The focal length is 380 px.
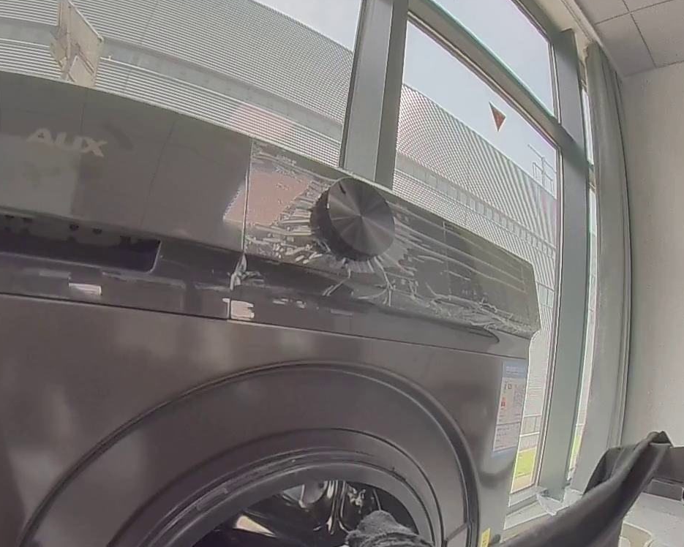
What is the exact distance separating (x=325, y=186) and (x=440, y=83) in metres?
1.435

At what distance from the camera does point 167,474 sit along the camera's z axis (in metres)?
0.191

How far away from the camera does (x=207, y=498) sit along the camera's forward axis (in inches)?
7.91

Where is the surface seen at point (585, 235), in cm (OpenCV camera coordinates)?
(134.3, -26.2, 191.2)

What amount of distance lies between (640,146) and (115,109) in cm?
293.9

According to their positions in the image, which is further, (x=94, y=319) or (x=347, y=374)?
(x=347, y=374)

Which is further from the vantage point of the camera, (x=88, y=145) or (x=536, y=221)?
(x=536, y=221)

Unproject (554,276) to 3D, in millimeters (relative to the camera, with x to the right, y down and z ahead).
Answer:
(1163, -18, 1937)

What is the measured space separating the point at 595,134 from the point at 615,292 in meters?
1.026

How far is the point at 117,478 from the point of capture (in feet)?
0.567

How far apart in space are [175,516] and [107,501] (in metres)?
0.043

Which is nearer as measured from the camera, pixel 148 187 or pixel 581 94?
pixel 148 187

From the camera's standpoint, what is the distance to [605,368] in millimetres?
1758

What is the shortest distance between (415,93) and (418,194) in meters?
0.398

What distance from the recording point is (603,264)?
6.284 ft

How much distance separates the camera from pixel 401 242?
30.5cm

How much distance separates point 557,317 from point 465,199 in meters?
0.973

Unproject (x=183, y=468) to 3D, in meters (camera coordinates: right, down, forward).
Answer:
(-0.097, 0.113, 0.198)

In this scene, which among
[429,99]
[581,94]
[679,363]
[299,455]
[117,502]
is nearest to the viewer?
[117,502]

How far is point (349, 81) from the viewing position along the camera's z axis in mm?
1216

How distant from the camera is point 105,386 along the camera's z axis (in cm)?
17.4

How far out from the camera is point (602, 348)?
5.901 ft

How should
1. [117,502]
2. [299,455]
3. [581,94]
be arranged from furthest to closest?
[581,94], [299,455], [117,502]
